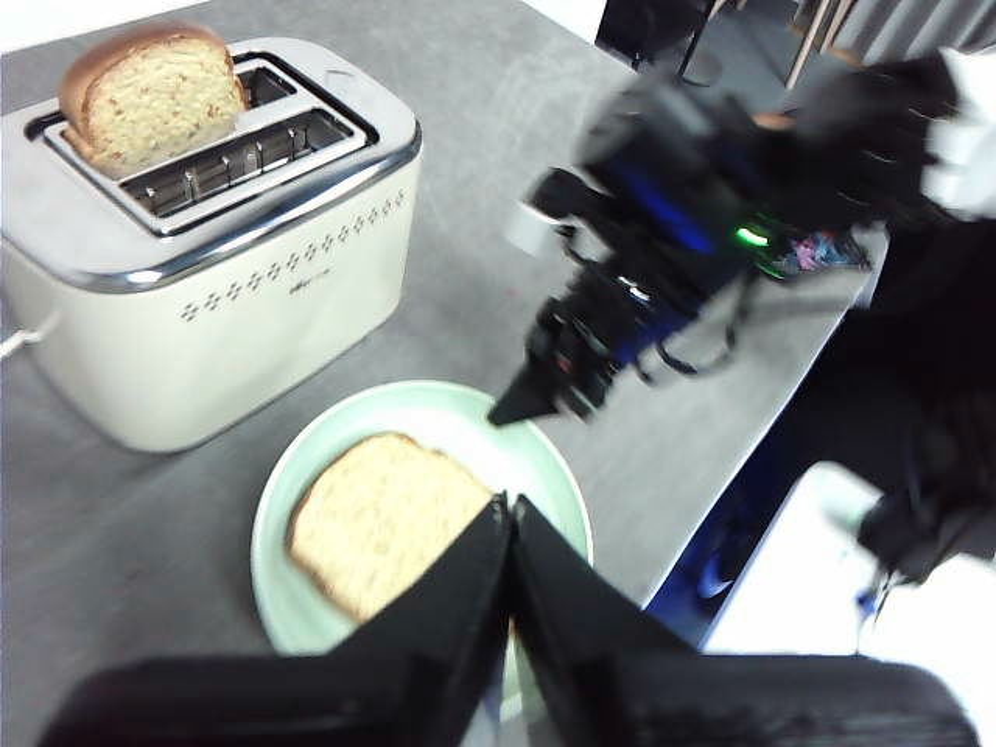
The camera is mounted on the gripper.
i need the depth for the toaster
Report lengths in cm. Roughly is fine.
36 centimetres
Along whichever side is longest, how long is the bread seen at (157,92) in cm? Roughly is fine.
10 centimetres
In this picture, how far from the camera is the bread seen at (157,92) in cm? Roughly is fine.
40 centimetres
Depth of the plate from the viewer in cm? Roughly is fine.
49 centimetres
